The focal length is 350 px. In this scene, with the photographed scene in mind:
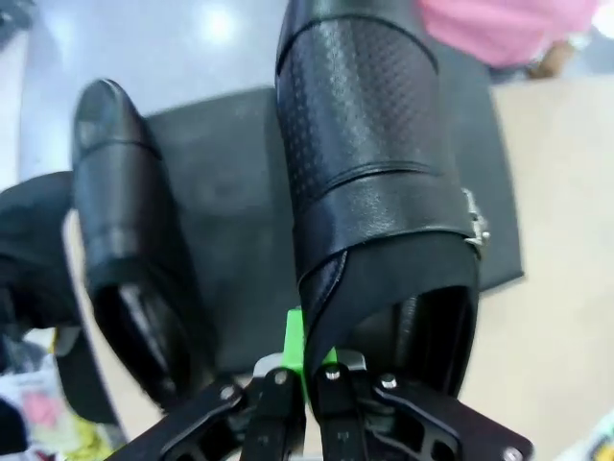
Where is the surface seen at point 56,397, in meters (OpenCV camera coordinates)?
(-0.983, 0.625, 0.997)

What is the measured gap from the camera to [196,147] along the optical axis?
0.288 meters

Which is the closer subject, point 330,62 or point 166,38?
point 330,62

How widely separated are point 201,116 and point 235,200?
0.267ft

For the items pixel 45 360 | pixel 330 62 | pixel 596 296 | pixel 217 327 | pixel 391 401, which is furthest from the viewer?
pixel 45 360

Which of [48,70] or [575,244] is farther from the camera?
[48,70]

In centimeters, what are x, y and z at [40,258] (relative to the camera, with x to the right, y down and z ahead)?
(-55.8, 4.7, 57.5)

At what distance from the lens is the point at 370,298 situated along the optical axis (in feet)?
0.314

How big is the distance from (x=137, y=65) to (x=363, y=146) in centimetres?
157.2

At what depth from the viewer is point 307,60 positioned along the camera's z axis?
4.61 inches

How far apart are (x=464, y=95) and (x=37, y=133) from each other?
1.763 metres

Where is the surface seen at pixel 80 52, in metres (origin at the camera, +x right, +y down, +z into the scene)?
(-1.118, -0.899, 1.272)

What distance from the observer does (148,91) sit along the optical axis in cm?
127.0

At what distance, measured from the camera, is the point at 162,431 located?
0.275ft

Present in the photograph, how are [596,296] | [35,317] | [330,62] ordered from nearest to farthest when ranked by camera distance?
[330,62] → [596,296] → [35,317]

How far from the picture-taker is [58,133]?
1.257 m

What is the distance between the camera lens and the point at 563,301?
411 mm

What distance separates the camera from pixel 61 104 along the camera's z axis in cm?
126.6

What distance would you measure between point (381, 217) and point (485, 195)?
11.11 inches

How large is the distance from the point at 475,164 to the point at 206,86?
1.248m

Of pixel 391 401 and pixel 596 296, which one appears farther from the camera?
pixel 596 296

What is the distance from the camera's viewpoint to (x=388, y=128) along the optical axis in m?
0.108

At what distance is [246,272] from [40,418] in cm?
141.5
